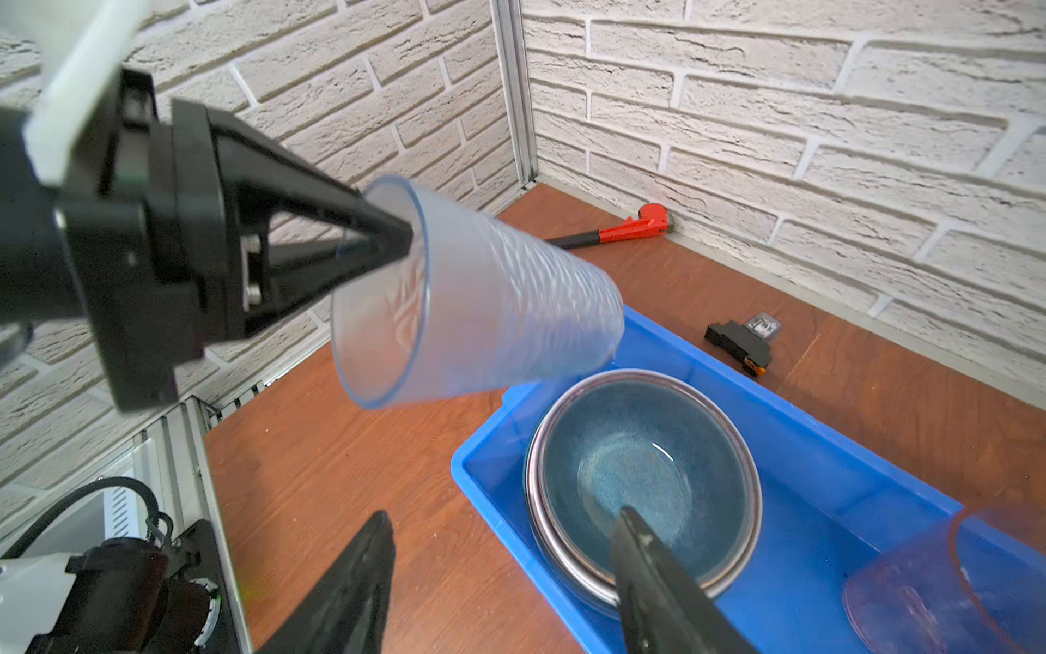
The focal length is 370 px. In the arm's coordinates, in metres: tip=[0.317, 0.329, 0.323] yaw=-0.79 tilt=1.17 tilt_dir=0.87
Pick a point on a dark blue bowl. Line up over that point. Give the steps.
Dark blue bowl: pixel (637, 443)
Going straight down, the gripper lands at: (559, 601)
Offset right in the image: about 0.079 m
Offset up in the image: about 0.104 m
Image right, in the arm's axes = (cos(yaw), sin(yaw)) = (cos(-0.79), sin(-0.79)) = (0.704, -0.710)
Image up, in the arm's axes = (-sin(yaw), cos(yaw)) = (0.710, 0.704)
Move = offset right * image right + offset up * image up = 0.079 * (0.704, -0.710) + 0.104 * (0.710, 0.704) = (0.129, 0.017) m
New position = tip + move = (0.317, 0.329) + (0.129, 0.017) = (0.446, 0.346) m
Distance to move = sqrt(0.129^2 + 0.017^2) = 0.130 m
Lined up already (within 0.02 m)? 0.130 >= 0.02, so no
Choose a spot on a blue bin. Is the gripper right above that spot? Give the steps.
Blue bin: pixel (844, 505)
Going straight down, the gripper lands at: (559, 601)
Offset right in the image: about 0.244 m
Offset up in the image: about 0.061 m
Image right, in the arm's axes = (cos(yaw), sin(yaw)) = (cos(-0.79), sin(-0.79)) = (0.704, -0.710)
Image up, in the arm's axes = (-sin(yaw), cos(yaw)) = (0.710, 0.704)
Move = offset right * image right + offset up * image up = 0.244 * (0.704, -0.710) + 0.061 * (0.710, 0.704) = (0.215, -0.130) m
New position = tip + move = (0.317, 0.329) + (0.215, -0.130) = (0.532, 0.199) m
Distance to move = sqrt(0.215^2 + (-0.130)^2) = 0.251 m
Lined up (within 0.02 m)? 0.251 >= 0.02, so no
